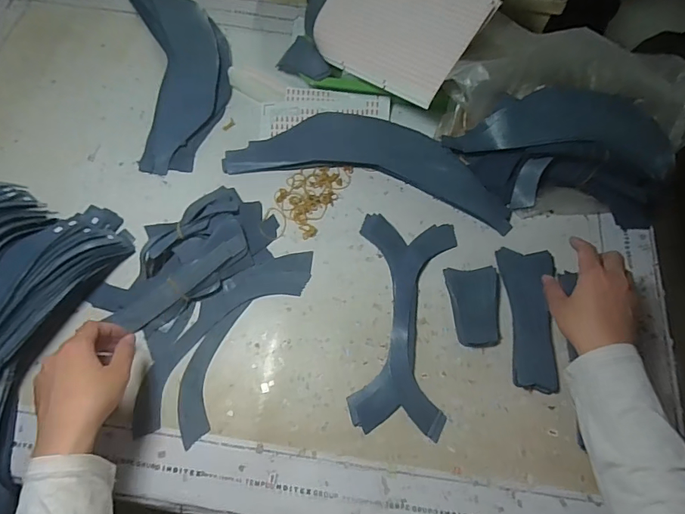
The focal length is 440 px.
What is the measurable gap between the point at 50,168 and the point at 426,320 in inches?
20.48

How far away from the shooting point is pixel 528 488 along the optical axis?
0.448 m

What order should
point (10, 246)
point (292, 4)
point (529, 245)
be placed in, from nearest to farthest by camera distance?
point (10, 246) → point (529, 245) → point (292, 4)

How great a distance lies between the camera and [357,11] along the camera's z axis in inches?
23.88

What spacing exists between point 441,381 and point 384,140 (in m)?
0.320

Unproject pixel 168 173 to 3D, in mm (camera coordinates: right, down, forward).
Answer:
(-230, -110, 586)

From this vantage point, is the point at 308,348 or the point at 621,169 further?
the point at 621,169

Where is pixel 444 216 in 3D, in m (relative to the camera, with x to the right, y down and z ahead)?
(0.131, -0.052, 0.574)

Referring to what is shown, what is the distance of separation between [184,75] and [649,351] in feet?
2.238

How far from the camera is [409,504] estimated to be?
43.9cm

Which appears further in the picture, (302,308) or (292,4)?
(292,4)

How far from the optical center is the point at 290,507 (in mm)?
435

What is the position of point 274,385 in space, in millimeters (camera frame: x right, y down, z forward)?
(-75, 140, 484)

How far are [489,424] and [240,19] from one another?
68.1cm

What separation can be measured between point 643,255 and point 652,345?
113 millimetres

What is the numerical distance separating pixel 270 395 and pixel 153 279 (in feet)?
0.618

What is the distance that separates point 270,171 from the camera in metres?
0.591

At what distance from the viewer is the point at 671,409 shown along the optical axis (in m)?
0.489

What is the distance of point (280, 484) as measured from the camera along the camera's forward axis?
0.442 metres

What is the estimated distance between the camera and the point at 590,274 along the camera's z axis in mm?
427

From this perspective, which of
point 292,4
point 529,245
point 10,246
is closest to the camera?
point 10,246

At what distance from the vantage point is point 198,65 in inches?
24.53

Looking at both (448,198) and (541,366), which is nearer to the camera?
(541,366)
